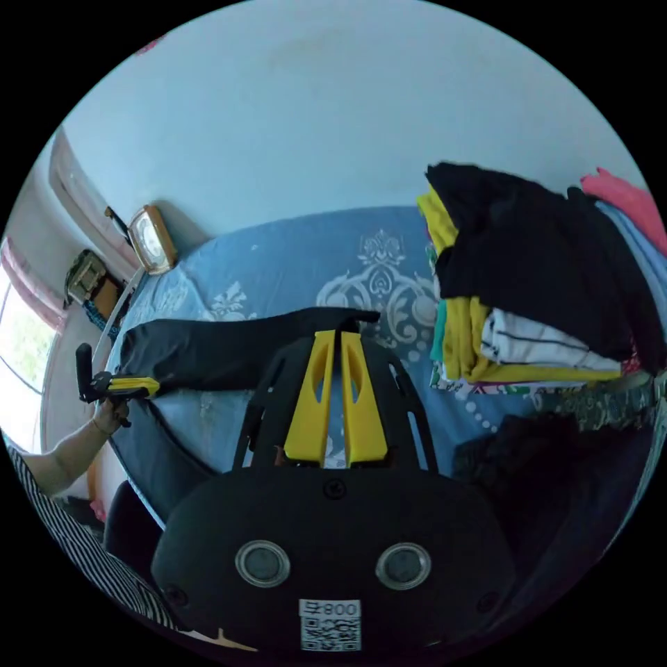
Pixel (457, 203) — depth? Report lengths in centimeters.
=> 18.2
How far away from the viewer does pixel (292, 504) sit? Report lengths in centimeters.
=> 4.0
Say how much deeper pixel (201, 299) sits than pixel (457, 446). Report lengths in centimeters.
=> 29.1
How far does the camera sit from pixel (265, 265)? Report lengths in centimeters.
=> 46.1
Please tell me the depth of pixel (374, 285) as seen from the camera. Report lengths in centimeters.
=> 34.6
Camera-to-pixel (382, 288) range? Report lengths in centimeters.
=> 33.9
